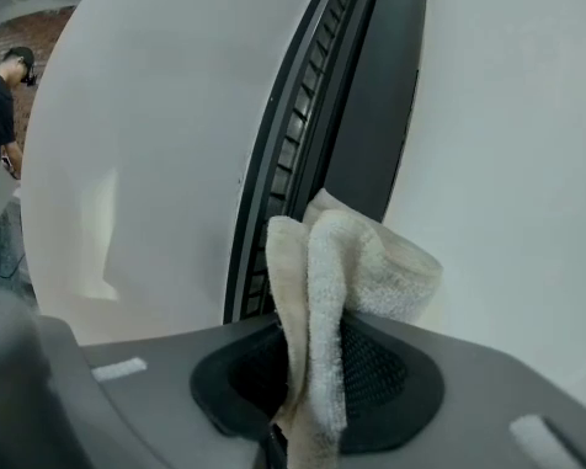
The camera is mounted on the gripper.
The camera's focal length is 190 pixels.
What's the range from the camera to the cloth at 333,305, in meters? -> 0.093m
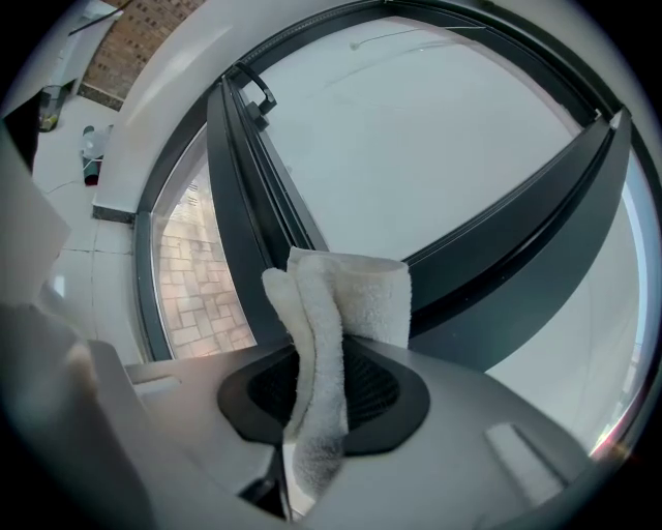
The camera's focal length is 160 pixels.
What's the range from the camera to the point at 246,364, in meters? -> 0.060m
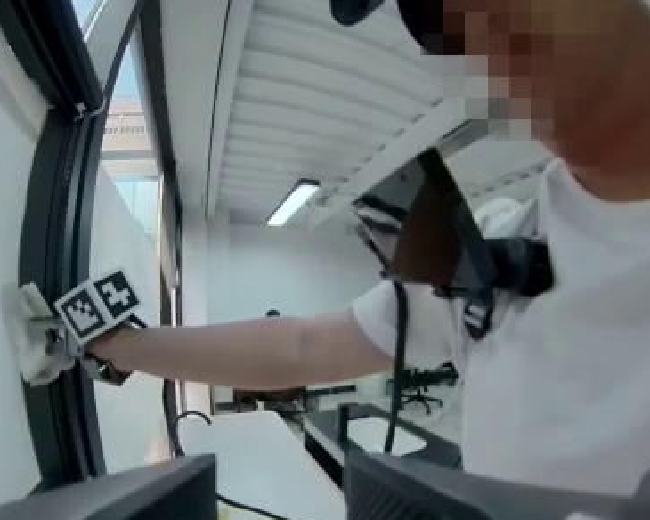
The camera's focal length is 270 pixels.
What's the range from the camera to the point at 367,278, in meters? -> 3.792m
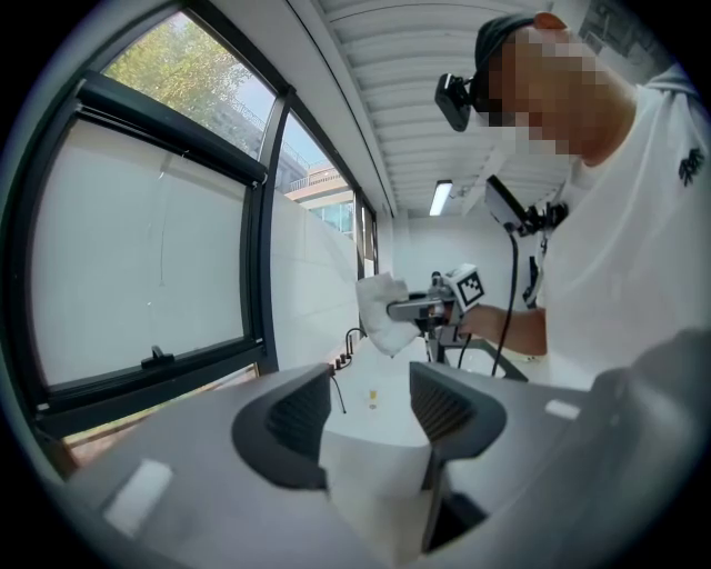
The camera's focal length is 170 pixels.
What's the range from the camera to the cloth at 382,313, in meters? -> 0.302m
